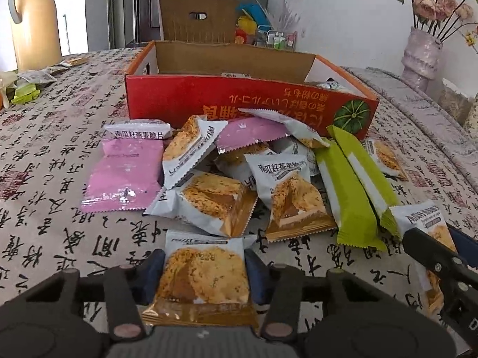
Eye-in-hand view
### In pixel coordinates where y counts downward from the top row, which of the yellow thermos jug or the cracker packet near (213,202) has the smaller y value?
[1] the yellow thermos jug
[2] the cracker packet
[1] the yellow thermos jug

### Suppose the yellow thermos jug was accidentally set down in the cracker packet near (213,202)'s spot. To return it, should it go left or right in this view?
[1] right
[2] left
[2] left

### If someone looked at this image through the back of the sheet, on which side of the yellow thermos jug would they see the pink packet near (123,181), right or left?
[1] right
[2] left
[2] left

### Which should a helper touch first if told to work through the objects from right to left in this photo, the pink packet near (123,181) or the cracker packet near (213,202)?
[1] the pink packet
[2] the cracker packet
[2] the cracker packet

